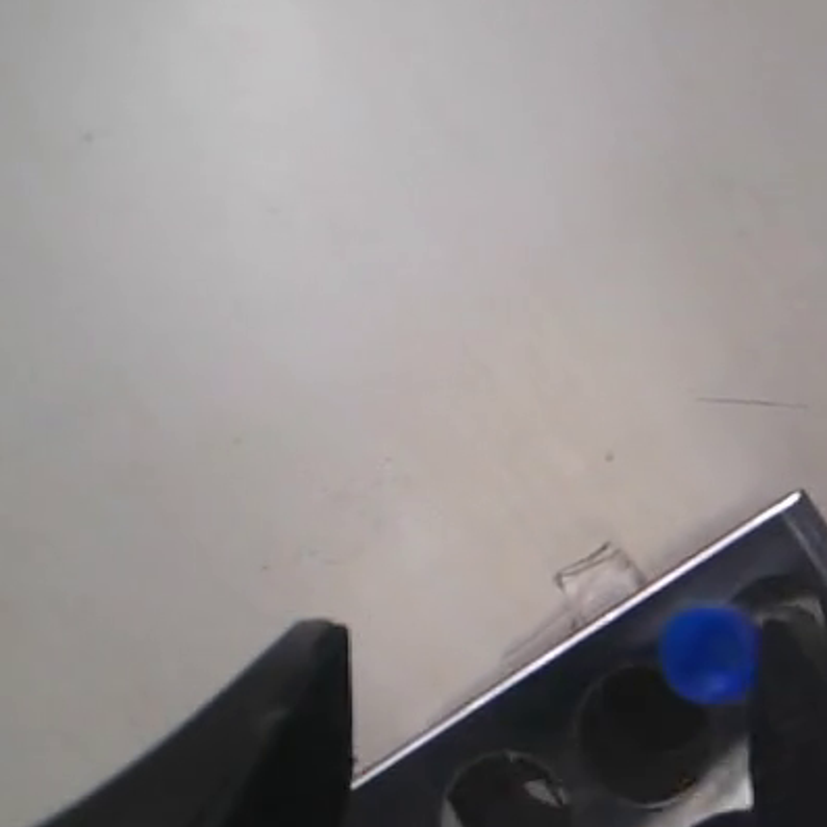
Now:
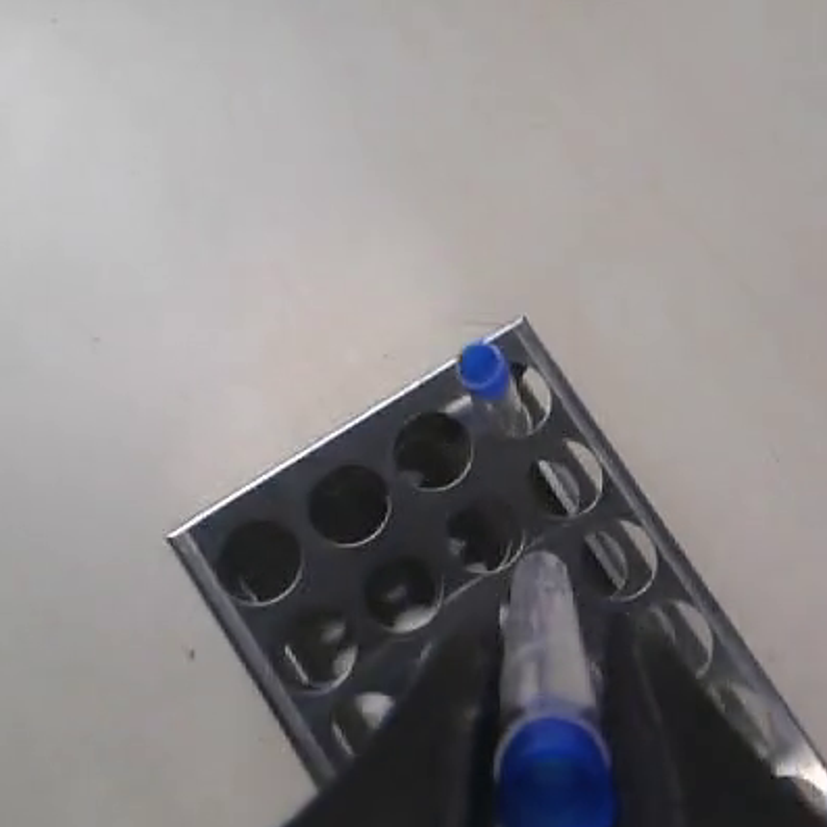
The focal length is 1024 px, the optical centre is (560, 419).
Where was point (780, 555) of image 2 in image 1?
out of view
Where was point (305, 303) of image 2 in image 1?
[500, 387]
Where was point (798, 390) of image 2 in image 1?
out of view
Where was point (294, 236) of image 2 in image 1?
[485, 292]
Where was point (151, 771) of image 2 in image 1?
out of view
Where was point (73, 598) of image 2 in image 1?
hidden
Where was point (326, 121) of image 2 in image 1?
[526, 121]
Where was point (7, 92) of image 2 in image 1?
[138, 126]
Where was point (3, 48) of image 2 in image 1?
[133, 69]
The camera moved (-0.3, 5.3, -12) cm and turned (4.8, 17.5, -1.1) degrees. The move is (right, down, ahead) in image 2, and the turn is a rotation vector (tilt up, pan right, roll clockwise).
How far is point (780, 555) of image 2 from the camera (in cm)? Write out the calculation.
In image 1: out of view, so can't triangulate
Depth: about 37.1 cm
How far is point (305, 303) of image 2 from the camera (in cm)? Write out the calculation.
In image 1: (500, 387)
Lens distortion: small
With the camera's turn undone = (500, 387) rotated by (-4.8, -17.5, 1.1) degrees = (169, 470)
Shift in y = 470 - 303 = 167 px
Pixels from centre = 470 - 419 = 51 px
Depth = (focal length * move down - pixels from centre * move ahead) / shift = (1024 * 5.3 - 51 * (-12)) / 167 = (5427.2 - (-612)) / 167 = 6039.2 / 167 = 36.2 cm
